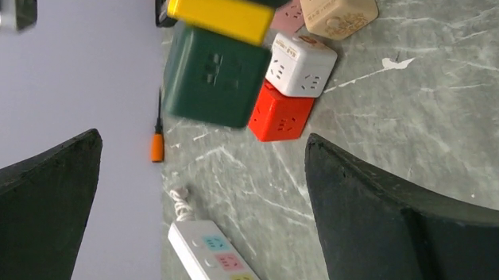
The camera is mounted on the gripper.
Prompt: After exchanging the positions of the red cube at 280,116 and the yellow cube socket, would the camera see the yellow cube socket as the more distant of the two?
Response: yes

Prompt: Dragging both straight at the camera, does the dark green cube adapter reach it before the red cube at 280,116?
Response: yes

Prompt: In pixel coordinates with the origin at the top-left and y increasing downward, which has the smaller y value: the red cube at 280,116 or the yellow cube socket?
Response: the yellow cube socket

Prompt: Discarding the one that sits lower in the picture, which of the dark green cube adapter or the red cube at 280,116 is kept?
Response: the dark green cube adapter

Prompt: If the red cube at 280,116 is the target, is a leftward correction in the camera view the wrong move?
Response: yes

